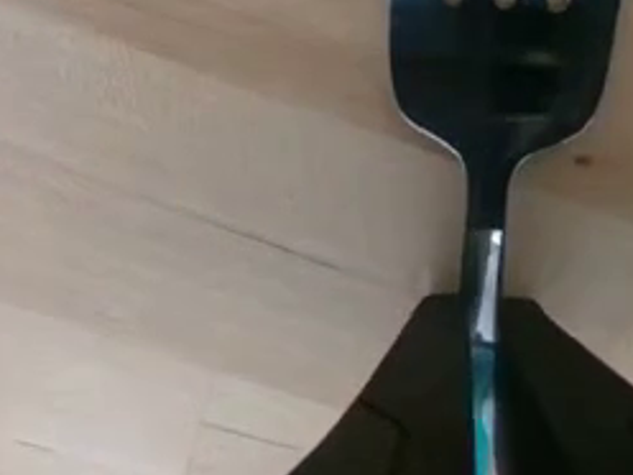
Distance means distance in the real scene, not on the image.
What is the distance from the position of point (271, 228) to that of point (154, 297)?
1.9cm

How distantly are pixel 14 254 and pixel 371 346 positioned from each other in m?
0.045

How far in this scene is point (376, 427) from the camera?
0.071 m

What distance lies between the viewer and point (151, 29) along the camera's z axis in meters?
0.087

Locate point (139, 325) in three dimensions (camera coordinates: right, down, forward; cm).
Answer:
(-2.2, 1.1, 11.0)

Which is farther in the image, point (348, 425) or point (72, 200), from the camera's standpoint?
point (72, 200)

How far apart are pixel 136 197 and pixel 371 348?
3.4 cm

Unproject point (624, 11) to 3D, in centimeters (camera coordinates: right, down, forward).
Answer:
(3.0, -2.2, 7.7)

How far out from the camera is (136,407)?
0.391 feet

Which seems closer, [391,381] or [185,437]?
[391,381]

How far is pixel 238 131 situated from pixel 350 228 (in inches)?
0.67

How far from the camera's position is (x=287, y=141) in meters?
0.092

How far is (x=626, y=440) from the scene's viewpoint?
0.067 metres

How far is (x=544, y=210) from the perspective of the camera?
3.59 inches

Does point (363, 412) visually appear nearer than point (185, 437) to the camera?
Yes

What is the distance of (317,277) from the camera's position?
4.00 inches

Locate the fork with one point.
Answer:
[504, 52]

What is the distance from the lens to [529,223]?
93 mm
